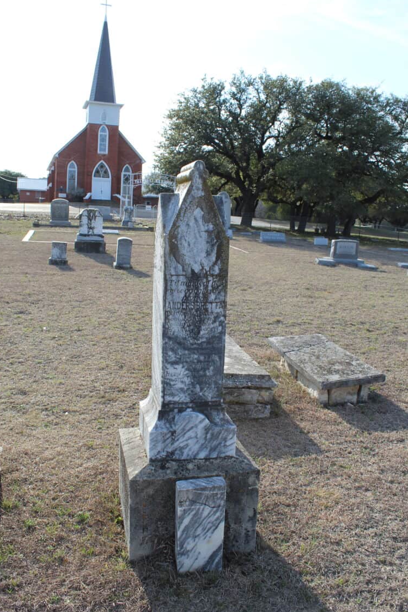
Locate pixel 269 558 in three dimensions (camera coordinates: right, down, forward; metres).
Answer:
(0.39, 1.51, 2.88)

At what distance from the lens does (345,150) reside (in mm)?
29509

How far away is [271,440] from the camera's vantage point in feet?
14.1

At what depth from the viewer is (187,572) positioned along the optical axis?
2741 millimetres

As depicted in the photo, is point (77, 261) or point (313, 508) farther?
point (77, 261)

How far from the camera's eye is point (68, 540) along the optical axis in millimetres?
2931

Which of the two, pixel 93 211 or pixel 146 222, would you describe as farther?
pixel 146 222

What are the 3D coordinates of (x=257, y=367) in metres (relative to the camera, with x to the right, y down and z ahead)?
(0.56, 0.64, 5.06)

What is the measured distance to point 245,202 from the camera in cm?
3282

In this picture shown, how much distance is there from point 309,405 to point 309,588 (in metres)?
2.51

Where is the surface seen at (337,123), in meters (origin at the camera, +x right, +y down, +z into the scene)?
(8.29, -11.34, 29.91)

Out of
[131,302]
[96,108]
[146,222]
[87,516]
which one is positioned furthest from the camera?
[96,108]

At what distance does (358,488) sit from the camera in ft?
11.9

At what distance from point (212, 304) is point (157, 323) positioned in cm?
36

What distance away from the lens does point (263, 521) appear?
3.21 meters

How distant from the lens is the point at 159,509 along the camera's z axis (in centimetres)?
279

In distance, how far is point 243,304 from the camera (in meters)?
9.57

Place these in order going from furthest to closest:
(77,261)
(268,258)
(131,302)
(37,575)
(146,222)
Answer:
(146,222) > (268,258) > (77,261) > (131,302) > (37,575)

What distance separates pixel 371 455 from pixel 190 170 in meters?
2.90

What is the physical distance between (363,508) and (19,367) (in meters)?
4.06

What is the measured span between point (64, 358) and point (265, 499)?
344cm

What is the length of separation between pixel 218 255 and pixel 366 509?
2.11 m

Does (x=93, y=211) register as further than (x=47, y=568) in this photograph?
Yes
